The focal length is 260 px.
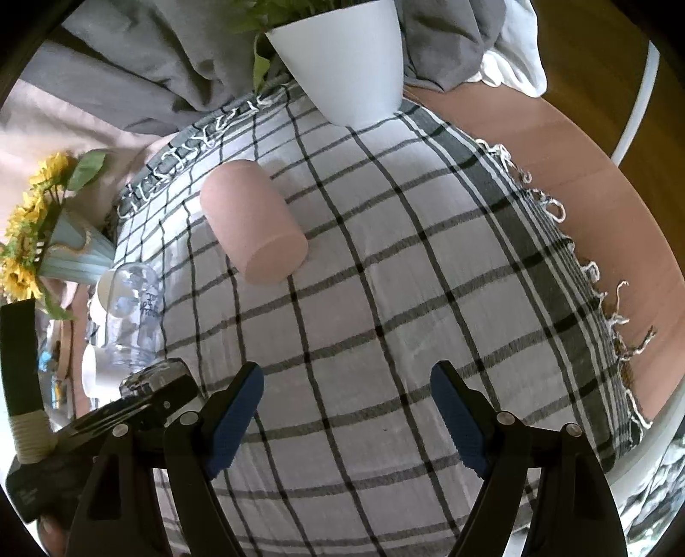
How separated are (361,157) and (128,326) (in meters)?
0.301

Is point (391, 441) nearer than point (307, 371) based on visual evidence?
Yes

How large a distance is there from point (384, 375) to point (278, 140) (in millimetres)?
312

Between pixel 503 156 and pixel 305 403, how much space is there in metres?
0.279

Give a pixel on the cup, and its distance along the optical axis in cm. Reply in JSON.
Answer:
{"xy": [150, 377], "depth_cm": 14.0}

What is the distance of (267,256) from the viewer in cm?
18.5

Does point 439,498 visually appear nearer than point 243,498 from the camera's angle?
Yes

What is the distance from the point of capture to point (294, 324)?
0.207m

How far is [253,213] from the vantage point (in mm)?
184

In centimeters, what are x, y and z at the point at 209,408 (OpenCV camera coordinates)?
(-4.7, 3.9, 7.7)

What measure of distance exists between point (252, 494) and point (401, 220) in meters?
0.268

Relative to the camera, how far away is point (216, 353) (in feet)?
0.723

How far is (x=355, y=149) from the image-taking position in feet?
0.828

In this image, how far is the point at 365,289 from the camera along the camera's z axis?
19.9 cm

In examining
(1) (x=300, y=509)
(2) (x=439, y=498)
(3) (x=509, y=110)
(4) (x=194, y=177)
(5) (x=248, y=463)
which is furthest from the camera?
(4) (x=194, y=177)

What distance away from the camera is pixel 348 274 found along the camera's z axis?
0.680 feet

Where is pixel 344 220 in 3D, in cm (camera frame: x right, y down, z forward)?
(-0.1, -6.5, 22.5)

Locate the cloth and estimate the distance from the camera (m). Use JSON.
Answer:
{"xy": [385, 300], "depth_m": 0.191}

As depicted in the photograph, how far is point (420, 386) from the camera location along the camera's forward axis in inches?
6.50
